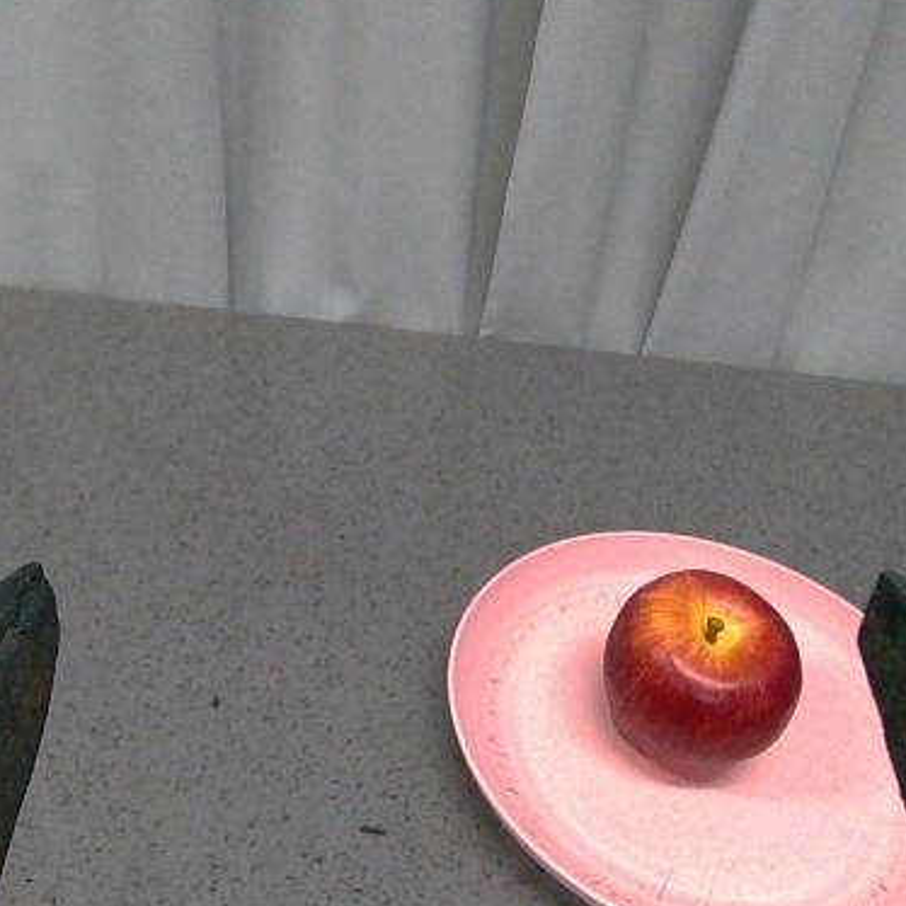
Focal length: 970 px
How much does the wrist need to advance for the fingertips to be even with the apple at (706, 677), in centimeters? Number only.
20.3
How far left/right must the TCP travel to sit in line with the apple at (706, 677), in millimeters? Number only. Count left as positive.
-127
